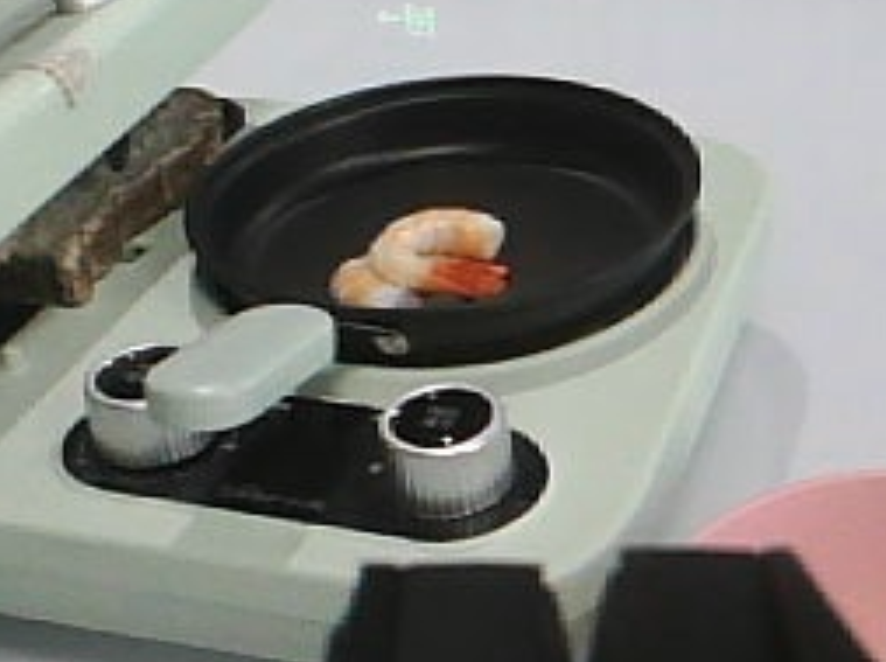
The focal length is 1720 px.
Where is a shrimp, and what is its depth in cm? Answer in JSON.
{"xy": [435, 253], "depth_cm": 52.7}
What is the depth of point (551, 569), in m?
0.404
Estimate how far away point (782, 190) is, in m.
0.697
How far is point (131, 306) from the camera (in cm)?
52.7
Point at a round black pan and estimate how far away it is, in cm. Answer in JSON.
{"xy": [586, 176], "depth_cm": 59.1}
